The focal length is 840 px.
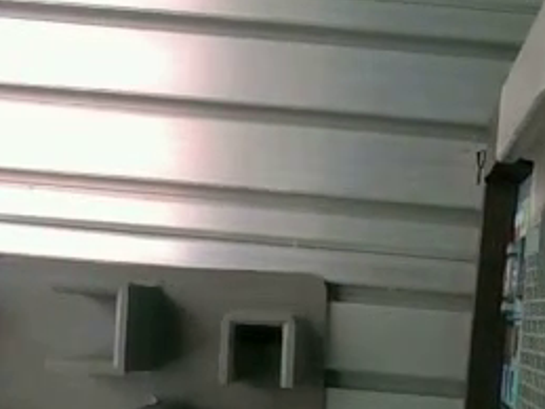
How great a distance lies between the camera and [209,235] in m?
0.399

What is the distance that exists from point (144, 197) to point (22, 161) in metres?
0.060

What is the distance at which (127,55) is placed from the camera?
415 millimetres

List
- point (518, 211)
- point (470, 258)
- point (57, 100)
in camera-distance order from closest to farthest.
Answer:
point (518, 211) → point (470, 258) → point (57, 100)

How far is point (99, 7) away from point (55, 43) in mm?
27

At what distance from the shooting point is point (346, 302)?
0.386 meters

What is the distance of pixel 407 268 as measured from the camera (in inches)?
15.10

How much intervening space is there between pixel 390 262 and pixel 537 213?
9.0 cm

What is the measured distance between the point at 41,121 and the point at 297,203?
12.7 cm

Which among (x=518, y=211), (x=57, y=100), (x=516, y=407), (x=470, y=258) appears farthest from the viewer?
(x=57, y=100)

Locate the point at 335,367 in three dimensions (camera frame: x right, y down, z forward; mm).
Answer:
(29, 75, 381)

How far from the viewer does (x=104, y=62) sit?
0.416 meters

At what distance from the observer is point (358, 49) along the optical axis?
40.1cm

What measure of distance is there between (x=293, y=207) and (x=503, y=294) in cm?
10.6

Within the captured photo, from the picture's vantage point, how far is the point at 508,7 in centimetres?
39.4

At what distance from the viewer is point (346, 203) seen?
392mm

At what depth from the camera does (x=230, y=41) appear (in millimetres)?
410

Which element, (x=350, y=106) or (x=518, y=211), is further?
(x=350, y=106)

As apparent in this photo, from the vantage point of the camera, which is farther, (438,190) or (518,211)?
(438,190)

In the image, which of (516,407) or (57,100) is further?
(57,100)

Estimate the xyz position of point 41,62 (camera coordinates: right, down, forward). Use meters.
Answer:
(-0.107, -0.066, 0.420)

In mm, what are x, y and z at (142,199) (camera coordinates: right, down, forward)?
(-60, -2, 405)

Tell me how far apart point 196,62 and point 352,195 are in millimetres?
97
